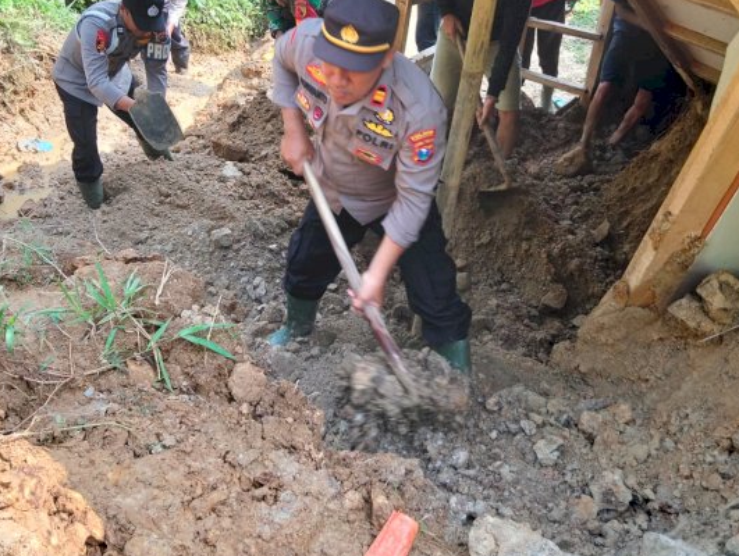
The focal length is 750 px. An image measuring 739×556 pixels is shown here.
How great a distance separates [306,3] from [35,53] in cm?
274

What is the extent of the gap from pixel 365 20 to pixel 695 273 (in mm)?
1681

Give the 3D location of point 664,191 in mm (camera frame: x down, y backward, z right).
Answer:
(-541, -4671, 1828)

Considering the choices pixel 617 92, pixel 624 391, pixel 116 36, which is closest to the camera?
pixel 624 391

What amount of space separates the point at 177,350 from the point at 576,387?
5.68 feet

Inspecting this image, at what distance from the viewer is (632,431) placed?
296 cm

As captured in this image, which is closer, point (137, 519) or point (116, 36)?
point (137, 519)

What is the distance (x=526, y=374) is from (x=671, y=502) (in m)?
0.96

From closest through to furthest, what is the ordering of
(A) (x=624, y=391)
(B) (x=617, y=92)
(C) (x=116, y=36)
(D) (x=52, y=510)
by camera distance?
(D) (x=52, y=510) < (A) (x=624, y=391) < (C) (x=116, y=36) < (B) (x=617, y=92)

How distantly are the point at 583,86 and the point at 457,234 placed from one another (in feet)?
6.95

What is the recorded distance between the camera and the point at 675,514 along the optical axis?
261 centimetres

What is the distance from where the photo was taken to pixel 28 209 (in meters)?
5.03

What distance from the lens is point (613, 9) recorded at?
555cm

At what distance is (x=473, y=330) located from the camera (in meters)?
4.10

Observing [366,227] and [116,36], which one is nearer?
[366,227]

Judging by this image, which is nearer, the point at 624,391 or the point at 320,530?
the point at 320,530

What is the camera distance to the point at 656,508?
2.66 m

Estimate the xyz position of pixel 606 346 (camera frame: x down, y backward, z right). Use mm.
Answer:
(301, -3323, 1037)

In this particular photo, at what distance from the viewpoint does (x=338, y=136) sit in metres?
2.92

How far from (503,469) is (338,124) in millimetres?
1451

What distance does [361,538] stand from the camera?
225cm

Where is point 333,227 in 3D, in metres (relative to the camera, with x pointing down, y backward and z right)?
(-0.20, -2.93, -0.14)

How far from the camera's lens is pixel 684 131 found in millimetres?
4759
